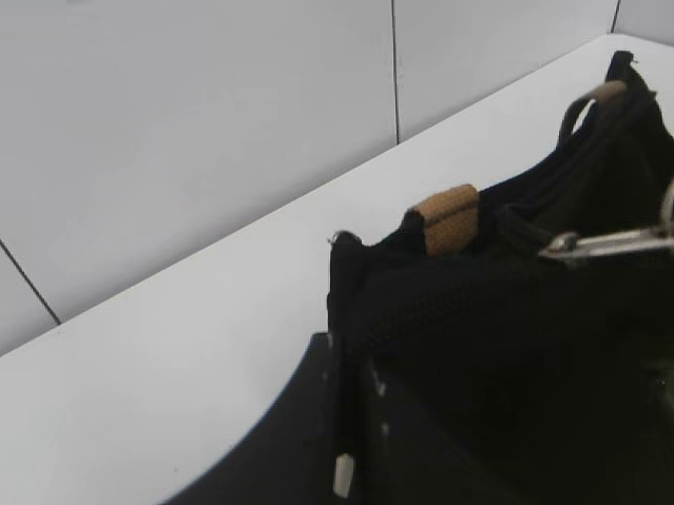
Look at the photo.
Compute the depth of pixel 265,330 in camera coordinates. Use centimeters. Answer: Around 41.0 cm.
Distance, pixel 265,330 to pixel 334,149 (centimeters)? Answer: That's roughly 22.6 cm.
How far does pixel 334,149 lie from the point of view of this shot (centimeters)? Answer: Approximately 54.7 cm.
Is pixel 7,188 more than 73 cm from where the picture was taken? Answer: no
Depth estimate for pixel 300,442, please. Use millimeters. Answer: 76 mm from the camera.
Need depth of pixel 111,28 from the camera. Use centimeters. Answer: Maybe 36.0 cm.
